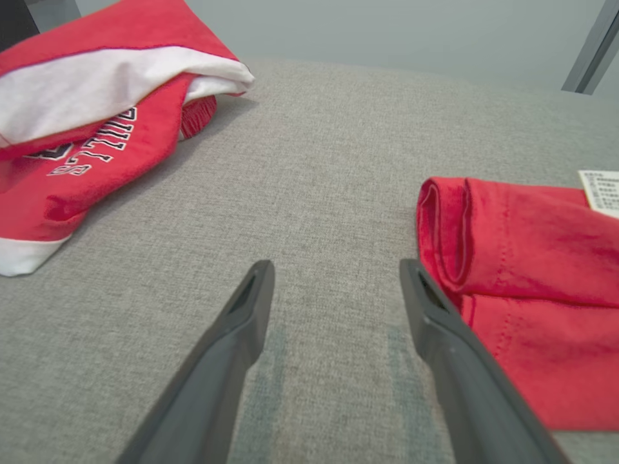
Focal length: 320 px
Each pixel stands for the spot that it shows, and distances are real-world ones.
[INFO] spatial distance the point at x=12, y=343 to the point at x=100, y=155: 3.9 inches.
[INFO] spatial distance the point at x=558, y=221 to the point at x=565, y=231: 0.2 inches.
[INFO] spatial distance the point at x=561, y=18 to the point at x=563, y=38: 1.3 inches.
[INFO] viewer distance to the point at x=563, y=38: 18.2 inches.
